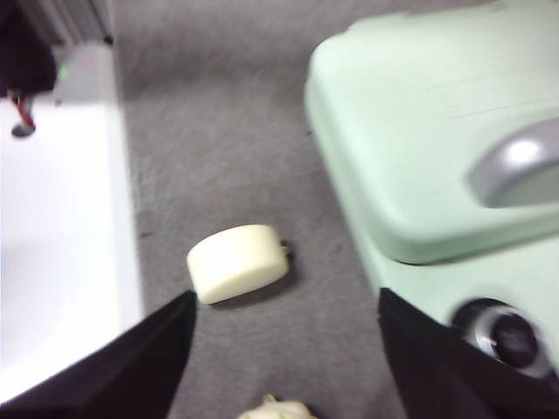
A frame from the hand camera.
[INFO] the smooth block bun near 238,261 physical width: 4.4 centimeters
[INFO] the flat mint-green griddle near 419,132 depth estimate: 22.4 centimeters
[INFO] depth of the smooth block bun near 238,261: 24.3 centimeters
